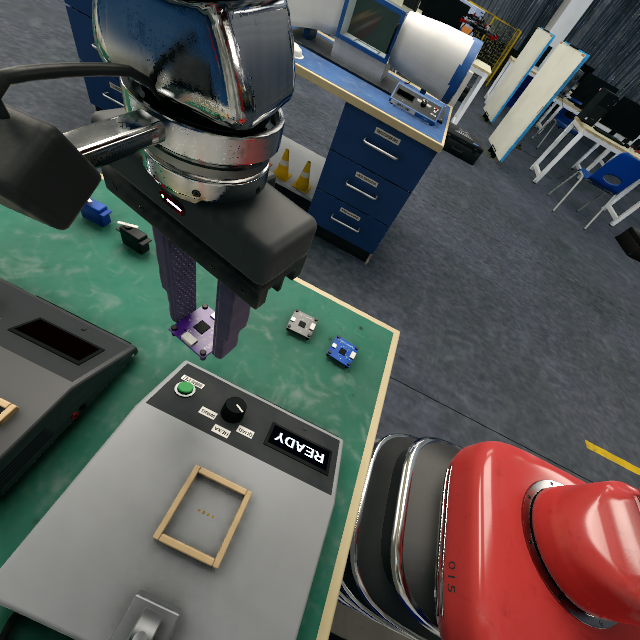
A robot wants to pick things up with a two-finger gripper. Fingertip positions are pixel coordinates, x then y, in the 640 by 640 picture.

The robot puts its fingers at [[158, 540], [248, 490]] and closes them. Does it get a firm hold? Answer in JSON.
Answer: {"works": false, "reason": "too_narrow"}

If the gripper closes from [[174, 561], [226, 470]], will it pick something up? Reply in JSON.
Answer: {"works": true}

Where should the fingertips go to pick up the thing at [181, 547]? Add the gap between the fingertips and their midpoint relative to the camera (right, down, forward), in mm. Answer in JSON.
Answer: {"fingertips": [[163, 500], [248, 525]], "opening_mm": 86, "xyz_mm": [-112, 191, 292]}

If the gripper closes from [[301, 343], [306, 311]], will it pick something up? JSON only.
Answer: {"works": true}

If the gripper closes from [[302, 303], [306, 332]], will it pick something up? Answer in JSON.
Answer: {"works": false, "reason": "finger_hits_object"}

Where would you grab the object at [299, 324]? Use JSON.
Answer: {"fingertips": [[284, 315], [318, 332]]}

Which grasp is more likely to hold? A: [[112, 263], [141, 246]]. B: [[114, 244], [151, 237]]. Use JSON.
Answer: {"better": "B", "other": "finger_hits_object"}

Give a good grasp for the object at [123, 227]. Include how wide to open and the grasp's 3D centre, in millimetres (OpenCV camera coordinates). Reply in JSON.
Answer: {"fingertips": [[111, 229], [156, 255]], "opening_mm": 87, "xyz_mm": [-313, -130, 498]}

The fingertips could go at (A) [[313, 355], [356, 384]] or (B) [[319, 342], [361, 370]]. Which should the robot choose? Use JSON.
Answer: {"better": "B", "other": "misses"}

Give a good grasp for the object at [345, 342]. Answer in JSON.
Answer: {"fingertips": [[325, 341], [358, 361]]}

